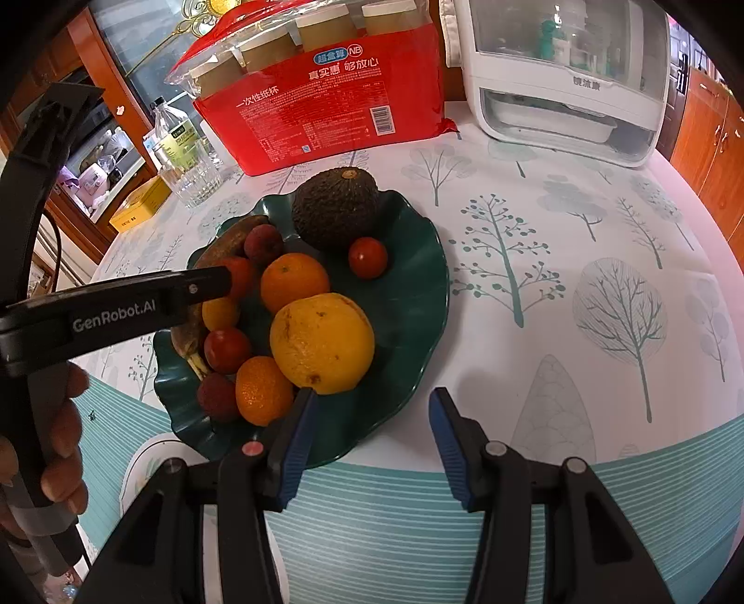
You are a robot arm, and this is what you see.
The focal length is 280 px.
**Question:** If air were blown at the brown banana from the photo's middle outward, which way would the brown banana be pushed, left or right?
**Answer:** Left

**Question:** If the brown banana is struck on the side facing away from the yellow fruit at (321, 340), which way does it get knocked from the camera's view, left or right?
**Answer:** Right

